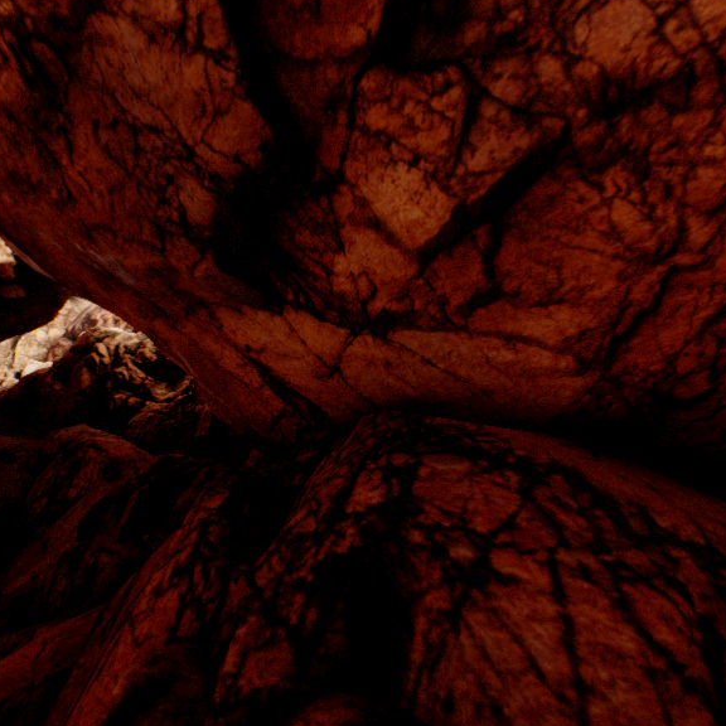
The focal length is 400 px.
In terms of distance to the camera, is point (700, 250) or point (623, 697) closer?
point (623, 697)

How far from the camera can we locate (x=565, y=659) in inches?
128

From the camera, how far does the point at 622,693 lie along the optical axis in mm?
3046

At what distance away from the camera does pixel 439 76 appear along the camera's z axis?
4.43 metres

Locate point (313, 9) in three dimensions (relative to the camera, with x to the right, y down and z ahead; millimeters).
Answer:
(-539, -3797, 4348)

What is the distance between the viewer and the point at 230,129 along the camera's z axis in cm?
514

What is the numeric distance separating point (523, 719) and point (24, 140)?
33.6 feet

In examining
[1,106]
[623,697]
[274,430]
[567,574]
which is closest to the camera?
[623,697]

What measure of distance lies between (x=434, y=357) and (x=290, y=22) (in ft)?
15.8

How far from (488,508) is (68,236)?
907 centimetres

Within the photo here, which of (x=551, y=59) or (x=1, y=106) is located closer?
(x=551, y=59)

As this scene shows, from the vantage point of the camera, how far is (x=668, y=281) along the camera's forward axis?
478 cm

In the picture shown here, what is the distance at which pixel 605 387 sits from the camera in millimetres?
5861

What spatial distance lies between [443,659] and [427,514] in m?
1.28

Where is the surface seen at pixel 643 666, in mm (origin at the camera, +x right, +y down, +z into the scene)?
(2125, 2303, 3114)

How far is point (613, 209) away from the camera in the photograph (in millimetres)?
4520

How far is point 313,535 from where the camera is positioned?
4.61 meters

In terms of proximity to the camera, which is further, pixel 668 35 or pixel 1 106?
pixel 1 106

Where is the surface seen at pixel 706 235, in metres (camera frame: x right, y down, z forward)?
(3.63, -1.35, 4.40)

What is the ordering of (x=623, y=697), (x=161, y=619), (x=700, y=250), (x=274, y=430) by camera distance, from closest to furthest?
(x=623, y=697), (x=700, y=250), (x=161, y=619), (x=274, y=430)

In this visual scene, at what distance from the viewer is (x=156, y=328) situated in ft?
33.7

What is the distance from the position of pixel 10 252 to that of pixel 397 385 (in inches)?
1057

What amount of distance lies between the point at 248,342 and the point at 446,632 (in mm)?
6875
